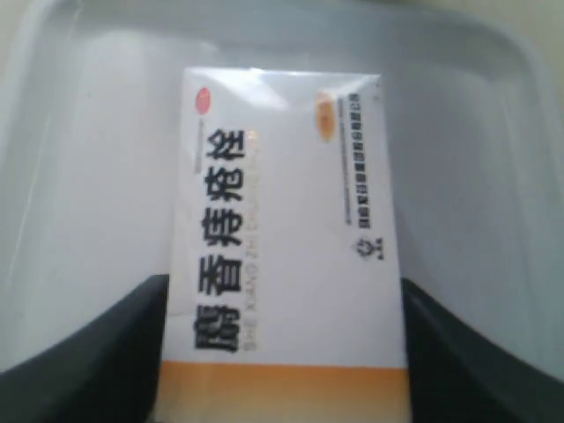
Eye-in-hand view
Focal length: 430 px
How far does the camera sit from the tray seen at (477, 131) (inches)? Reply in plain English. Seen from the camera, the tray seen at (477, 131) lies at a depth of 6.4 in.
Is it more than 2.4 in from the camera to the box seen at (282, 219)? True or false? true
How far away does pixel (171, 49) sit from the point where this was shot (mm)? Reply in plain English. In this image, the depth of pixel (171, 49) is roughly 156 mm.
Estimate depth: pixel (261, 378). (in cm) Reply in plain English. Seen from the camera, pixel (261, 378) lies at a depth of 9.1 cm.
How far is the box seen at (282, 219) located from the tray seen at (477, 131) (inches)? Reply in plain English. The tray seen at (477, 131) lies at a distance from the box seen at (282, 219) of about 3.9 in.
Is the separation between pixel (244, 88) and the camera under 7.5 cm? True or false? false
